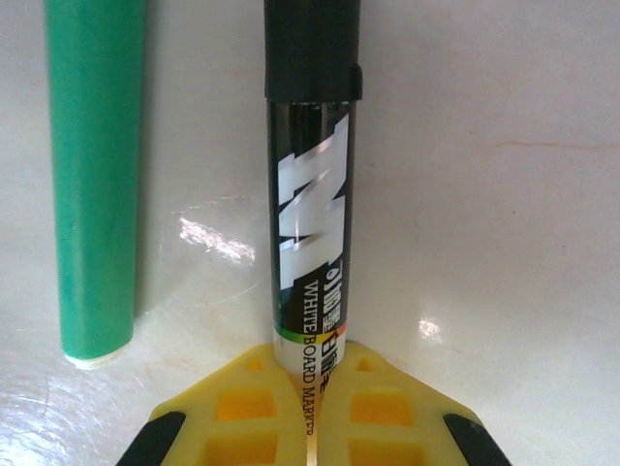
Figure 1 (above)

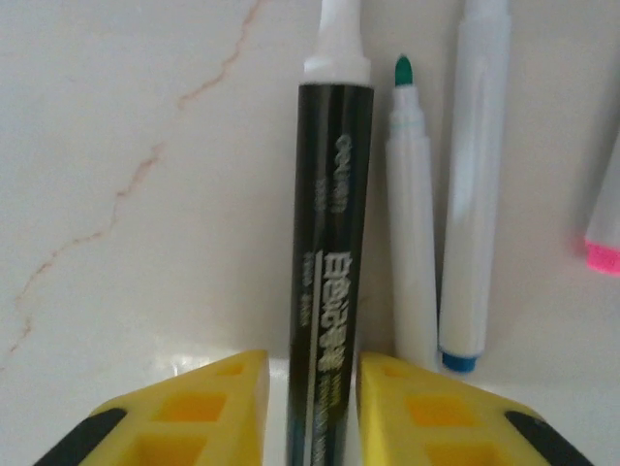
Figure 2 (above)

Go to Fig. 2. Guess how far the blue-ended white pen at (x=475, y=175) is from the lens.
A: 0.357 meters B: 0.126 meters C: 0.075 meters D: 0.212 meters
C
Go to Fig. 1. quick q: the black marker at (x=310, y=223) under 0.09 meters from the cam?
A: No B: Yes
B
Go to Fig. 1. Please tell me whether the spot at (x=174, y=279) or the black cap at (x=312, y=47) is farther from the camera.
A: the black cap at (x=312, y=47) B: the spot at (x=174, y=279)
B
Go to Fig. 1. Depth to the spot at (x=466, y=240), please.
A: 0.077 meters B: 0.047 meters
A
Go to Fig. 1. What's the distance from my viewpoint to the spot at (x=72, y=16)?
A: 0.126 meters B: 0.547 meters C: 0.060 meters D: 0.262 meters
C
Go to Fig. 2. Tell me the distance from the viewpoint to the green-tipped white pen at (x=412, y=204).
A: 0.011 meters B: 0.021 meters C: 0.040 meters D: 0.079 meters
D
